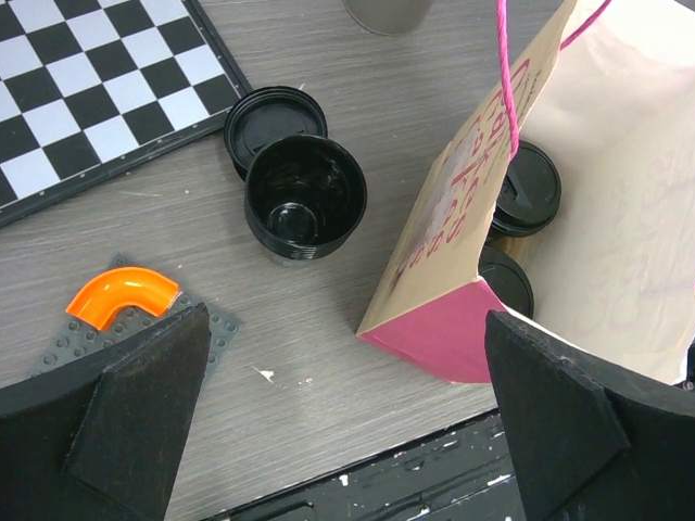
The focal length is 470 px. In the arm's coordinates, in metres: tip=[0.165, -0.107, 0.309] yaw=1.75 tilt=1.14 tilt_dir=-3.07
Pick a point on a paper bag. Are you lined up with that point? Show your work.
Paper bag: at (633, 100)
Spot straight below the gripper: (274, 362)
Offset right in the picture: about 0.228 m
Offset up in the picture: about 0.174 m
Picture right, in the arm's axes = (cos(yaw), sin(yaw)) = (cos(1.75), sin(1.75)) = (-0.178, 0.984)
Picture up, in the arm's axes = (-sin(yaw), cos(yaw)) = (-0.984, -0.178)
Move = offset right * picture right + offset up * picture up = 0.228 * (-0.178, 0.984) + 0.174 * (-0.984, -0.178) = (-0.212, 0.193) m
Target = tip + move = (0.165, -0.107) + (-0.212, 0.193) = (-0.047, 0.086) m
Length of the move = sqrt((-0.212)^2 + 0.193^2) = 0.287 m
Lined up (within 0.02 m)? 0.287 >= 0.02, so no
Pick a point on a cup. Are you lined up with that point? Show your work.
Cup: at (304, 178)
Spot straight below the gripper: (274, 362)
Offset right in the picture: about 0.013 m
Offset up in the picture: about 0.150 m
Picture right, in the arm's axes = (cos(yaw), sin(yaw)) = (cos(1.75), sin(1.75)) = (-0.178, 0.984)
Picture up, in the arm's axes = (-sin(yaw), cos(yaw)) = (-0.984, -0.178)
Move = offset right * picture right + offset up * picture up = 0.013 * (-0.178, 0.984) + 0.150 * (-0.984, -0.178) = (-0.150, -0.014) m
Target = tip + move = (0.165, -0.107) + (-0.150, -0.014) = (0.015, -0.121) m
Length of the move = sqrt((-0.150)^2 + (-0.014)^2) = 0.151 m
Lined up (within 0.02 m)? 0.151 >= 0.02, so no
